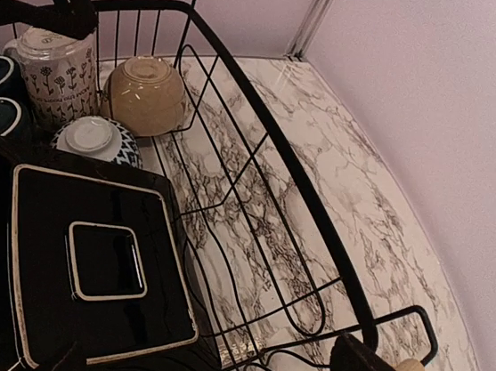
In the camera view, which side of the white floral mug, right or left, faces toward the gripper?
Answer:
right
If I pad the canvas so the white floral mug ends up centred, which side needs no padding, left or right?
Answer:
right
